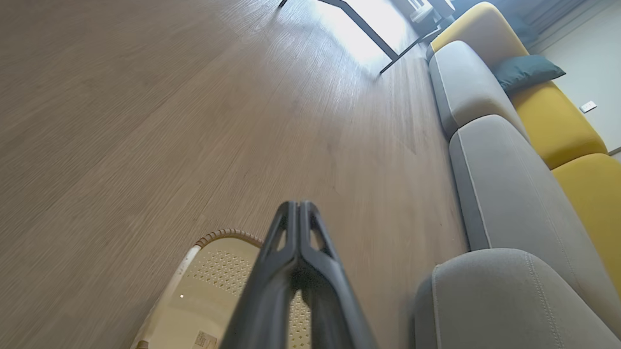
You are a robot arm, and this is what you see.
what is distance of the point at (x=33, y=323) to the camera
Answer in inches. Number only.
14.2
what is distance of the point at (x=158, y=307) to the camera
Answer in inches. Number only.
12.4
what is distance of the point at (x=197, y=133) to the camera
Answer in inches. Number only.
26.7
